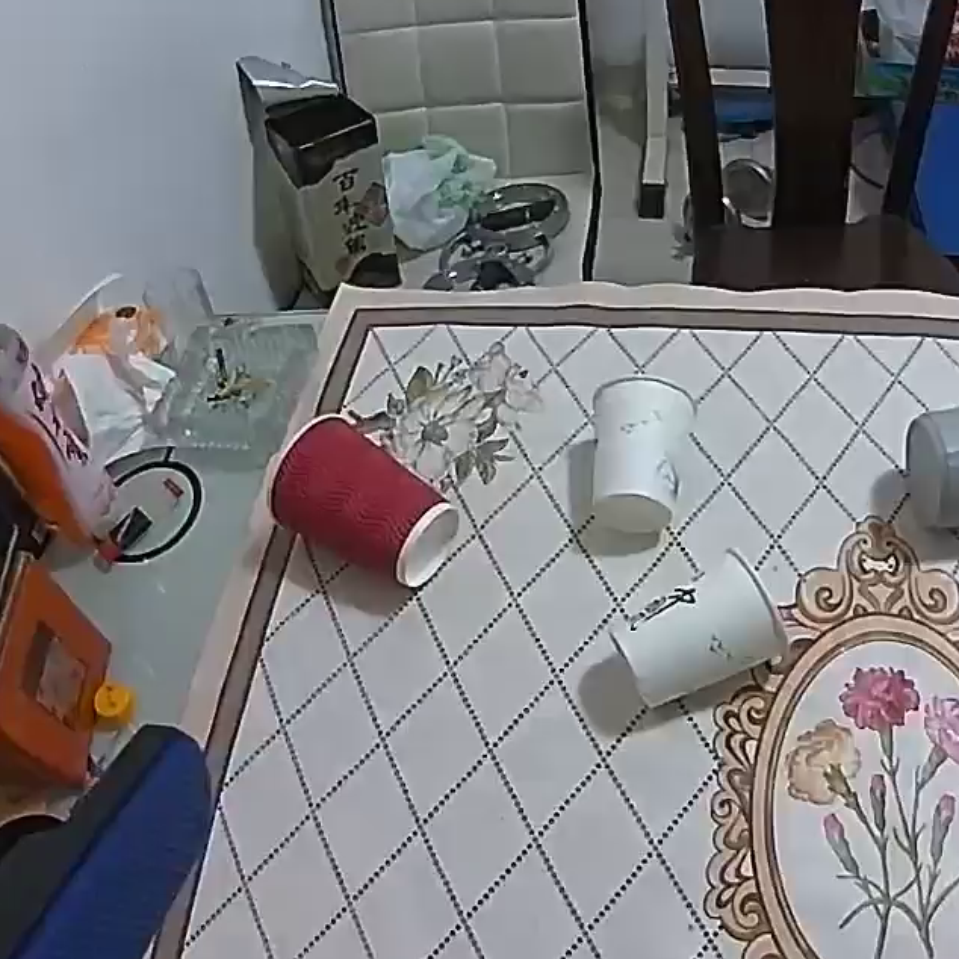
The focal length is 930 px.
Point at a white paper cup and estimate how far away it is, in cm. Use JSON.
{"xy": [701, 628], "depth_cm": 45.7}
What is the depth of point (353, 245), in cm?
109.8
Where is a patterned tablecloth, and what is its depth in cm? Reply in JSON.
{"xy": [516, 887], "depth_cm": 42.3}
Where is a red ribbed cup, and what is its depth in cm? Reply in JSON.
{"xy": [360, 496], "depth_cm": 52.1}
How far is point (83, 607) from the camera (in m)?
0.558
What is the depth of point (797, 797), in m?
0.441
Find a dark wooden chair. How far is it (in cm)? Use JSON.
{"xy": [806, 71], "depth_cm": 109.4}
